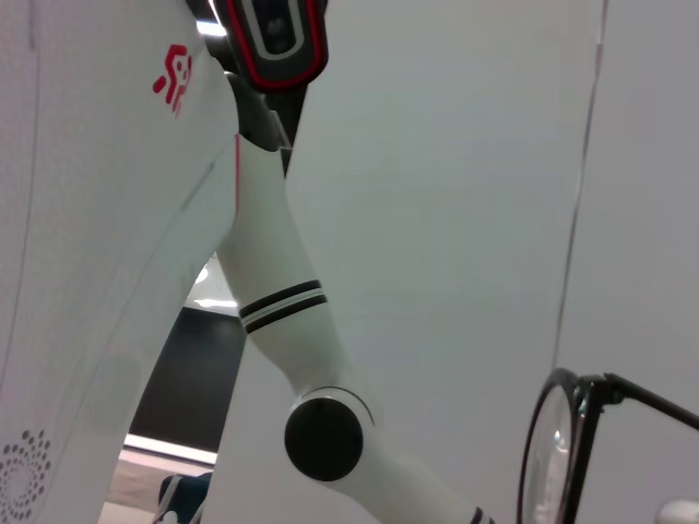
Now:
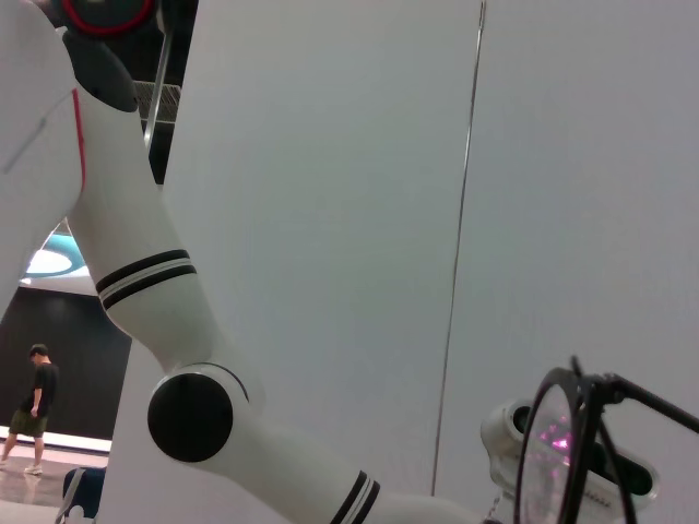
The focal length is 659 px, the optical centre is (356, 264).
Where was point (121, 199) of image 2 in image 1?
[267, 233]
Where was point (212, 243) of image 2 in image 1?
[324, 270]
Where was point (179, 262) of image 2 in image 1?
[315, 292]
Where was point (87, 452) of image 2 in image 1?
[178, 459]
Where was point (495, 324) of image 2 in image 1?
[605, 364]
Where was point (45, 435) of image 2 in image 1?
[139, 439]
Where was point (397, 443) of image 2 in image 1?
[499, 478]
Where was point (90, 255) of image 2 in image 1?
[236, 285]
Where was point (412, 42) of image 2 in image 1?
[526, 78]
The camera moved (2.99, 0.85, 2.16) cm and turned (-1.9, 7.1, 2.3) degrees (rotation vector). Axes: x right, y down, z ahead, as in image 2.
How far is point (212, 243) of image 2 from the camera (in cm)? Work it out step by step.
Same point in image 1: (324, 270)
Lens distortion: small
With the camera's turn undone = (324, 270) rotated by (1.9, -7.1, -2.3) degrees = (241, 251)
Shift in x = 241 - 212 = 29 px
Pixels from centre = 241 - 356 = -115 px
Depth = (focal length × move right - pixels from centre × move ahead) / shift = (659 × 2.99 - (-115) × 2.16) / 29 = (1970.41 - (-248.4)) / 29 = 2218.81 / 29 = 76.5 cm
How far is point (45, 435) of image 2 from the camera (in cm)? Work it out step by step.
Same point in image 1: (139, 439)
Lens distortion: small
With the camera's turn undone = (139, 439) rotated by (1.9, -7.1, -2.3) degrees = (54, 434)
Shift in x = 54 - 45 = 9 px, too small to triangulate
Depth by eye ≈ 307.0 cm
